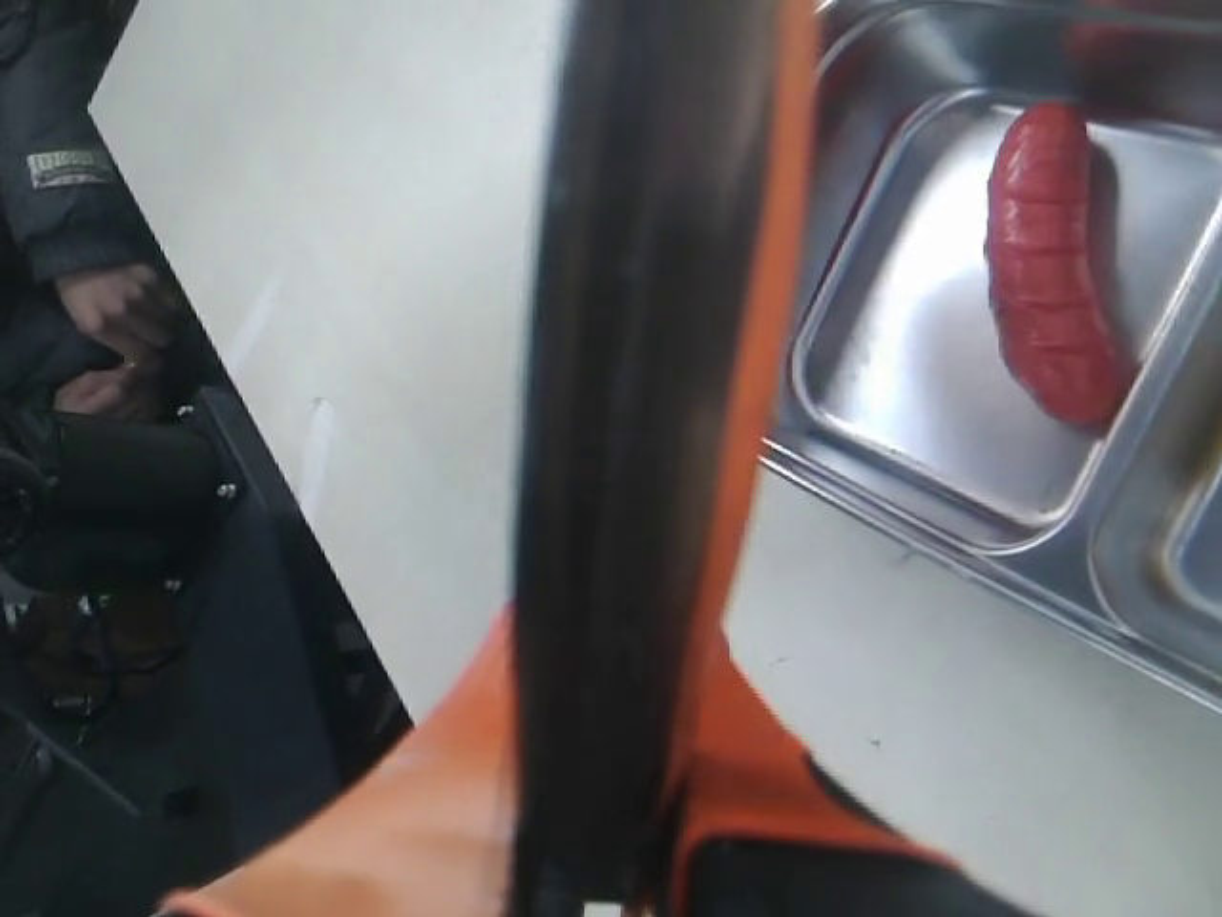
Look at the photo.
The overall length of the sausage works out to 94 mm.
The sausage has a depth from the camera of 270 mm.
